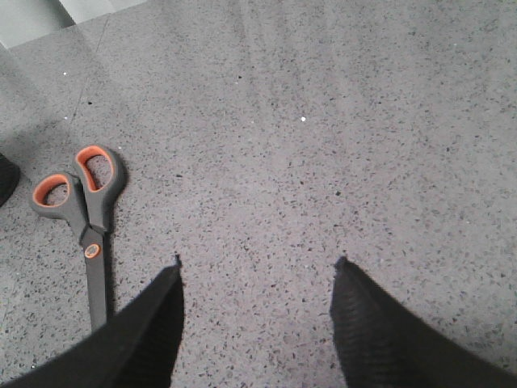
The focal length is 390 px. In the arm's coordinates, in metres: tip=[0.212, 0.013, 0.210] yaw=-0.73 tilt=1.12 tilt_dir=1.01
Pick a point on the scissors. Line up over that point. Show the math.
Scissors: at (86, 206)
Where the gripper would land: (335, 384)
Offset right in the image ≈ -0.173 m
Offset up in the image ≈ 0.146 m
Image right, in the arm's axes = (cos(yaw), sin(yaw)) = (cos(-0.73), sin(-0.73)) = (0.745, -0.667)
Image up, in the arm's axes = (-sin(yaw), cos(yaw)) = (0.667, 0.745)
Move = offset right × image right + offset up × image up = -0.173 × (0.745, -0.667) + 0.146 × (0.667, 0.745) = (-0.032, 0.224) m
Target = tip + move = (0.212, 0.013) + (-0.032, 0.224) = (0.180, 0.237) m
Distance to move = √((-0.032)² + 0.224²) = 0.226 m
Lined up before moving (within 0.02 m)? 0.226 ≥ 0.02, so no
